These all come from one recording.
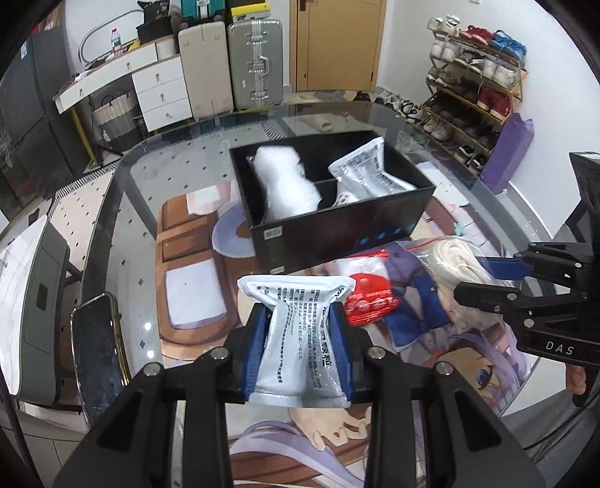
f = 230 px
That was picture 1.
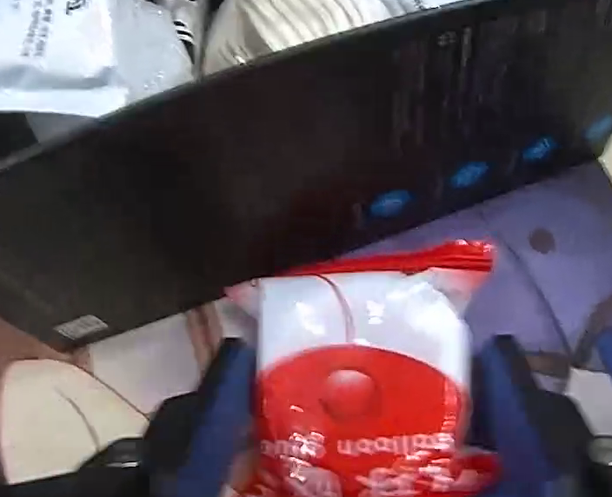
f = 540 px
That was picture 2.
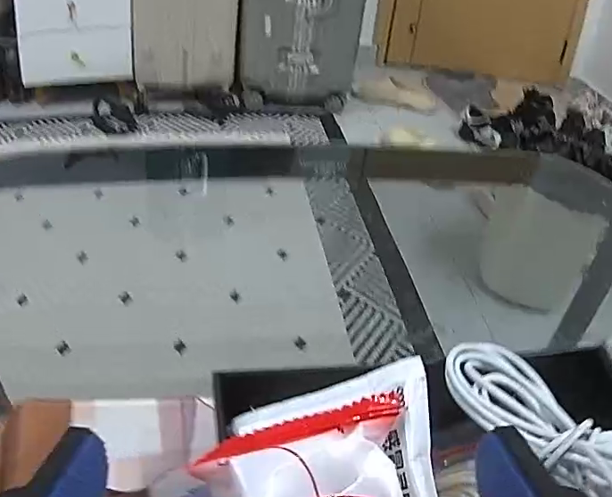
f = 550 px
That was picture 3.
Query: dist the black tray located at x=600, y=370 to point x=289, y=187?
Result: 33.5 cm.
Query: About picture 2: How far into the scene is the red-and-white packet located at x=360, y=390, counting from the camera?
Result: 10.5 cm.
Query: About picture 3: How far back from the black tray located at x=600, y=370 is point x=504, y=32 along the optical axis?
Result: 183.8 cm.
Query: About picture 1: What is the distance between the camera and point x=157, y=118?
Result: 116.5 cm.
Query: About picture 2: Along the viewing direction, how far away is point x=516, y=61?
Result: 9.5 cm.
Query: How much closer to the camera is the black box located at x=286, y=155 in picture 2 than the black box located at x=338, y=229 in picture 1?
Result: 8.4 cm.
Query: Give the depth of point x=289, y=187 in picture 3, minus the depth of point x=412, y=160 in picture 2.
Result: 38.2 cm.
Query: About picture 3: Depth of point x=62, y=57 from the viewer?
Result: 140.7 cm.
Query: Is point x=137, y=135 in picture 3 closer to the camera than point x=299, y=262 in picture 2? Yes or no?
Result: No.
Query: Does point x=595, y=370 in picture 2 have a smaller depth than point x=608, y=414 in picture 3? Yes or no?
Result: Yes.
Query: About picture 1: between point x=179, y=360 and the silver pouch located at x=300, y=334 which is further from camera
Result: Point x=179, y=360.
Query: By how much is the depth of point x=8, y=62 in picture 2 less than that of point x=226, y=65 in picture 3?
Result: 142.0 cm.
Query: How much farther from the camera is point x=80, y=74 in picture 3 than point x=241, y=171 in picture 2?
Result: 135.0 cm.
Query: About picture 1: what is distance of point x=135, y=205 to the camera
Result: 30.3 cm.
